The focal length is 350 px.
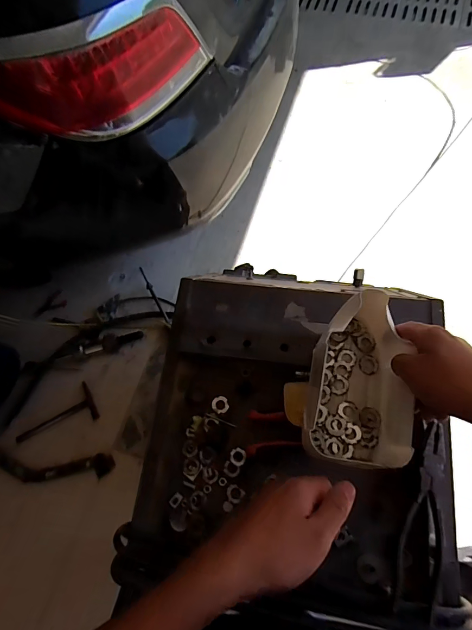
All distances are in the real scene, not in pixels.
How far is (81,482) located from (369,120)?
223.1cm

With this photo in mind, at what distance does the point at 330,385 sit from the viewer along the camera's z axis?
40.6cm

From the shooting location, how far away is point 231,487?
433 millimetres

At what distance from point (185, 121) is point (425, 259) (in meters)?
1.68

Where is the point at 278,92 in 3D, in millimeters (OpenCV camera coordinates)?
(164, -869, 1358)

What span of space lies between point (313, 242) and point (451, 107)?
1095 millimetres

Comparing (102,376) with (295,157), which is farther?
(295,157)

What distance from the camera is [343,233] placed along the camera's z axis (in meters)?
1.66

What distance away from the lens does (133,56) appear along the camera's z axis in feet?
2.54

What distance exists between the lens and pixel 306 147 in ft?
5.99

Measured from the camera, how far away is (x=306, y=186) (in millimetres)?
1745

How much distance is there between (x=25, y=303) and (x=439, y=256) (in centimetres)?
213.7

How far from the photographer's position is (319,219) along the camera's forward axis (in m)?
1.69

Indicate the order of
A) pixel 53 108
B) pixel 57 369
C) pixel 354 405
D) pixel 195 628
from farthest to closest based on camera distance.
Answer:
1. pixel 57 369
2. pixel 53 108
3. pixel 354 405
4. pixel 195 628

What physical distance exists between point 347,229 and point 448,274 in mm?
825

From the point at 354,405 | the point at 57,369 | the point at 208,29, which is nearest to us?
the point at 354,405

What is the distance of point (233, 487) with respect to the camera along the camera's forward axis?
1.419 feet

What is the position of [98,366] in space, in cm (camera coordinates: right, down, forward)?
(-56.4, 21.2, 142.4)

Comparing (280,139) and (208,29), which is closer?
(208,29)

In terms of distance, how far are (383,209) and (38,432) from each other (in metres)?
1.80

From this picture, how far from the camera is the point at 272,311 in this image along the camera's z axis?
1.669 feet

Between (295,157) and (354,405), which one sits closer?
(354,405)

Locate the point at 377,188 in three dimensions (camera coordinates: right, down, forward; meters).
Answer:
(0.712, -0.633, 1.743)
